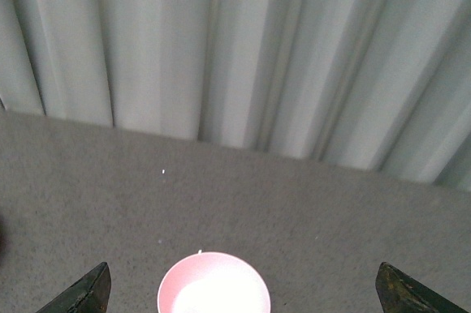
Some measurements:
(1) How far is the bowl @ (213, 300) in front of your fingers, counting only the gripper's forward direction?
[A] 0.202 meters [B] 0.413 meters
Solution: [A] 0.202 meters
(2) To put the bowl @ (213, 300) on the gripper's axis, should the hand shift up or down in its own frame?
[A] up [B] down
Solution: [B] down
